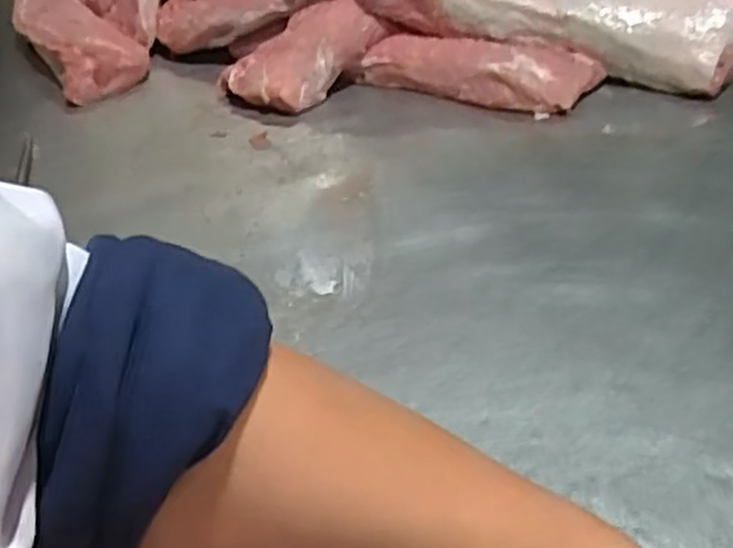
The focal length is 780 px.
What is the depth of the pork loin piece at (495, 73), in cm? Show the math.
Edges: (365, 54), (596, 85)
Physical size ≈ 33.0 cm
Size in the image = sqrt((596 - 365)^2 + (85 - 54)^2) = 233 px
Depth = focal length * physical size / size in the image = 780 * 33.0 / 233 = 110.5 cm
